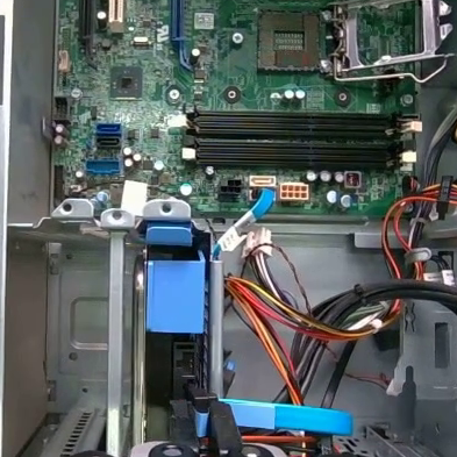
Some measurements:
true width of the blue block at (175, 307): 21 mm.
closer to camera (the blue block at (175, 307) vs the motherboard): The blue block.
